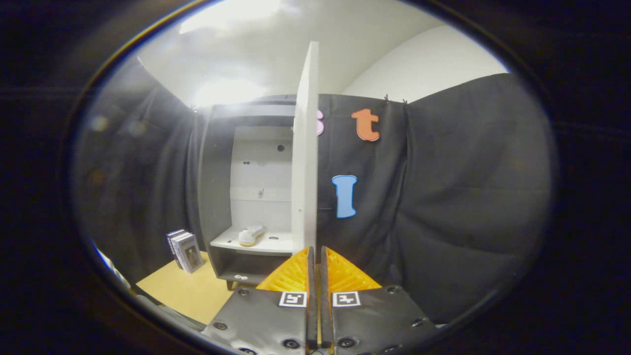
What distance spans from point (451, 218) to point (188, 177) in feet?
5.47

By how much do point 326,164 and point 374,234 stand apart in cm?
59.5

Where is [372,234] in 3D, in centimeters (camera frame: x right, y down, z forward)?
(33.8, 37.3, 95.6)

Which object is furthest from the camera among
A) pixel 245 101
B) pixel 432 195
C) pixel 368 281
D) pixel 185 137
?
pixel 185 137

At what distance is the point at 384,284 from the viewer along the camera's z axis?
97.6 cm

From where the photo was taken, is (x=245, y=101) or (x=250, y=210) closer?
(x=245, y=101)

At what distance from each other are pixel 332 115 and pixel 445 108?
69.3 cm

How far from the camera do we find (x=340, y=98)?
0.90 meters

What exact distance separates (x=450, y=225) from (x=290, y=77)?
2344 millimetres

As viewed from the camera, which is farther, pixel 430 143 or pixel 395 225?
pixel 395 225

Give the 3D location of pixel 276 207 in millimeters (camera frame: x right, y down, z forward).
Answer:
(-225, 139, 806)

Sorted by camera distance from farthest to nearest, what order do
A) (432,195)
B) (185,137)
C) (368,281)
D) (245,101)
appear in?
(185,137) > (432,195) > (245,101) > (368,281)

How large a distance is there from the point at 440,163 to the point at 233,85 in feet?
8.12

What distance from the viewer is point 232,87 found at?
5.186ft

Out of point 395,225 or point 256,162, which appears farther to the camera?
point 395,225

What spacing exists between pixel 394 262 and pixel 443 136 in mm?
989

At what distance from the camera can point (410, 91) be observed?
847mm

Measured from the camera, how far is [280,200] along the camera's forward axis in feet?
2.66

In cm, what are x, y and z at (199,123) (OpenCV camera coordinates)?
(-93.9, -54.2, 91.9)

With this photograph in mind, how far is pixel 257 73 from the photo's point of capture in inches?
58.85

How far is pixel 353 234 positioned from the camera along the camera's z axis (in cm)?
95.4

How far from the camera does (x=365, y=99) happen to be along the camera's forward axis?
898mm

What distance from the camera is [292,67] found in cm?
144.6
